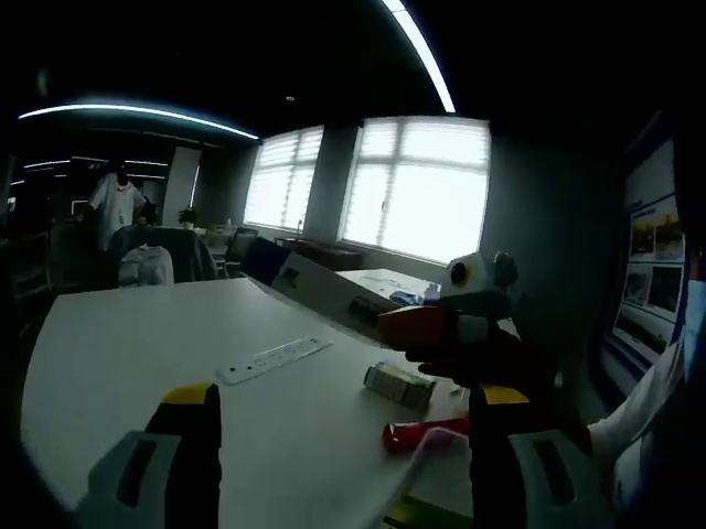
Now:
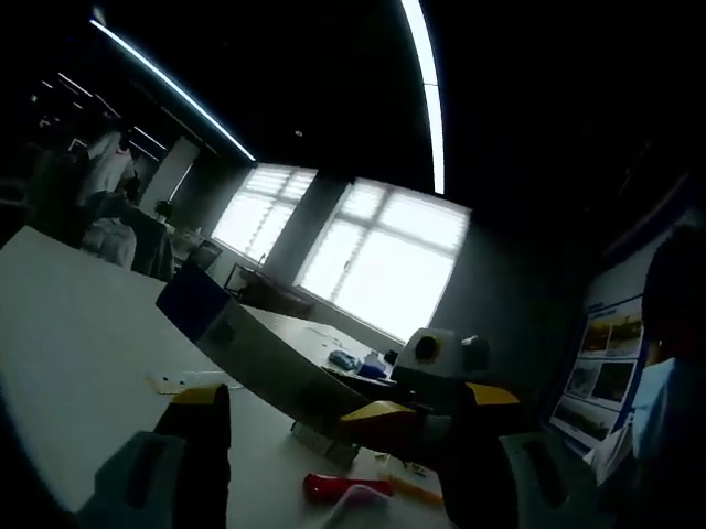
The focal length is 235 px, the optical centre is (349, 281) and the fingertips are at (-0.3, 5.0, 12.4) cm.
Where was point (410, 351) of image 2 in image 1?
[448, 278]
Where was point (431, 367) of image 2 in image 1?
[465, 288]
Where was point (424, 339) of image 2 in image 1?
[455, 266]
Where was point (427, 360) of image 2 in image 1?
[461, 283]
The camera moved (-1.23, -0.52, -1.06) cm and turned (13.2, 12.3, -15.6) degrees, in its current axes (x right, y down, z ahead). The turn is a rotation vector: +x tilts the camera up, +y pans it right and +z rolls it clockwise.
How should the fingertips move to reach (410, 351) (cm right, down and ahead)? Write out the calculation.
Same point in image 1: (448, 278)
Lens distortion: too large to triangulate
Estimated depth: about 21.8 cm
Right of the camera: about 6.1 cm
Down from the camera: about 6.9 cm
Offset = (right, down, depth) - fingertips = (6.1, 6.9, 21.8) - (-0.3, 5.0, 12.4) = (6.4, 1.9, 9.4) cm
Between the fingers? no
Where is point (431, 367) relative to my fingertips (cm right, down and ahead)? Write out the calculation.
Same point in image 1: (465, 288)
Lens distortion: too large to triangulate
Estimated depth: about 19.3 cm
Right of the camera: about 7.5 cm
Down from the camera: about 7.8 cm
Offset = (right, down, depth) - fingertips = (7.5, 7.8, 19.3) - (-0.3, 5.0, 12.4) = (7.8, 2.8, 6.9) cm
Between the fingers? no
